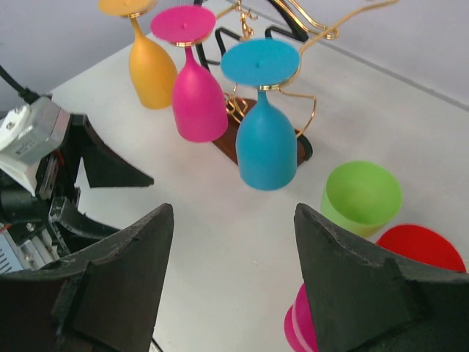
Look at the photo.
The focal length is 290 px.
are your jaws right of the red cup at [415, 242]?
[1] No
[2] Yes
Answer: [1]
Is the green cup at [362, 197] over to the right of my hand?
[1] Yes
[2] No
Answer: [1]
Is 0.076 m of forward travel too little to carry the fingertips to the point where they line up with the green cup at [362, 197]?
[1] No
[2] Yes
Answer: [2]
